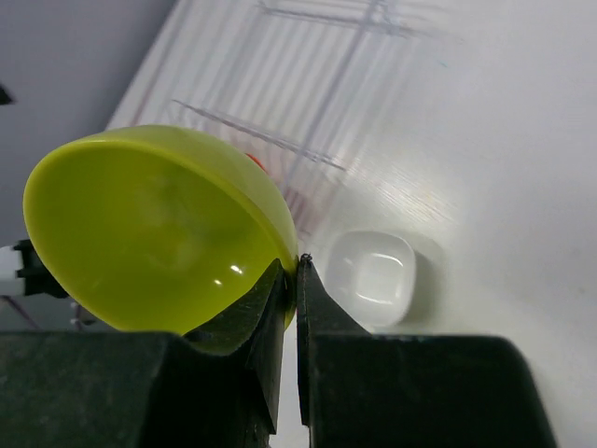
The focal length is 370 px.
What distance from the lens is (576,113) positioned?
1.200ft

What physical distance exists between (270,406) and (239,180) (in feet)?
0.227

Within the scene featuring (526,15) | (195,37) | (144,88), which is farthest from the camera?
(144,88)

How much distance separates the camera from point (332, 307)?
0.308 ft

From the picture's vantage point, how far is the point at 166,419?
0.108 ft

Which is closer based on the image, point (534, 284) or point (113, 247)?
point (113, 247)

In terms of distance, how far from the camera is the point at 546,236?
0.361 metres

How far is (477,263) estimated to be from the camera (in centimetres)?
38.6

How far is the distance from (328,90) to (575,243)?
346 millimetres

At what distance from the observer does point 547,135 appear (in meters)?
0.375

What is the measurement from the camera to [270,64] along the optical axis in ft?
1.871

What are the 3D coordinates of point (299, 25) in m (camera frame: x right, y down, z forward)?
(-0.009, -0.299, 0.555)

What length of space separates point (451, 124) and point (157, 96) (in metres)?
0.539

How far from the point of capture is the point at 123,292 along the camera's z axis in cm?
17.4

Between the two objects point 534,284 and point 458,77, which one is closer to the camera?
point 534,284

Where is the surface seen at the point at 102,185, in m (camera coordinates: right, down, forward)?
(-0.085, -0.015, 0.152)

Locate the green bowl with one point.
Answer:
[159,233]

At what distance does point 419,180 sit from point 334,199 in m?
0.109
